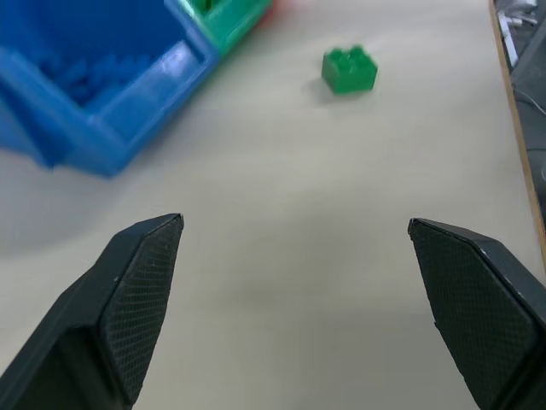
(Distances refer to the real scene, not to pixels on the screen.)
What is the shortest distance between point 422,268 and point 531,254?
108 millimetres

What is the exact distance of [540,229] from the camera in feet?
0.56

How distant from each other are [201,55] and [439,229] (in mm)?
195

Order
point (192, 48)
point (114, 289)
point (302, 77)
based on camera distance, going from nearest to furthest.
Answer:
point (114, 289) < point (192, 48) < point (302, 77)

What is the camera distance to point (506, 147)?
21.3 centimetres

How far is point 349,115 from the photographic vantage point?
0.778ft

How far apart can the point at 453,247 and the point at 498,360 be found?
25mm

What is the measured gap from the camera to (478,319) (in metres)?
0.07

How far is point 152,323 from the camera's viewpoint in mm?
76

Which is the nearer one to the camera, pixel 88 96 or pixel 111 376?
pixel 111 376

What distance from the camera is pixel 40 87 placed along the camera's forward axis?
0.15 m

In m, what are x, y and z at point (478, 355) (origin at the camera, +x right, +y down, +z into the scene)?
(0.043, 0.031, 0.069)

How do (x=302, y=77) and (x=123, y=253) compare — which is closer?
(x=123, y=253)

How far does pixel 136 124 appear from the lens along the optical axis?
179 mm

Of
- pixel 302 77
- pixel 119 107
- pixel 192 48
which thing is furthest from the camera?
pixel 302 77

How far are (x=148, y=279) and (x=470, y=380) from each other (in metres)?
0.07

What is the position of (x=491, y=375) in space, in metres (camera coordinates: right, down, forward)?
(0.043, 0.033, 0.065)

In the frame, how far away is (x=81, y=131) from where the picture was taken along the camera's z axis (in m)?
0.16

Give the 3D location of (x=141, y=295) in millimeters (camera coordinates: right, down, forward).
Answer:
(-27, 19, 70)

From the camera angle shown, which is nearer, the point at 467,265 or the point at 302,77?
the point at 467,265

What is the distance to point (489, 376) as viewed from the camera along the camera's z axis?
0.07 meters

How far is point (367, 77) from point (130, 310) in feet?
0.78

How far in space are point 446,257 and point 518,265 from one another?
0.02m
